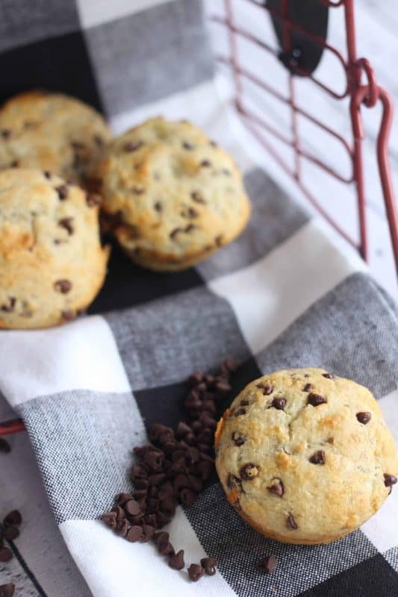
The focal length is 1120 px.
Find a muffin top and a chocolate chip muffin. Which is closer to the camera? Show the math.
Muffin top: pixel (305, 455), depth ≈ 41.1 cm
Chocolate chip muffin: pixel (171, 194), depth ≈ 50.7 cm
Compare the depths: 41.1 < 50.7
Closer: muffin top
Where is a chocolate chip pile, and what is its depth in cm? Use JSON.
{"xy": [173, 472], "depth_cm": 44.7}
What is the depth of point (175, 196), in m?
0.507
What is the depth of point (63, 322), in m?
0.493
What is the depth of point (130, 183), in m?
0.505
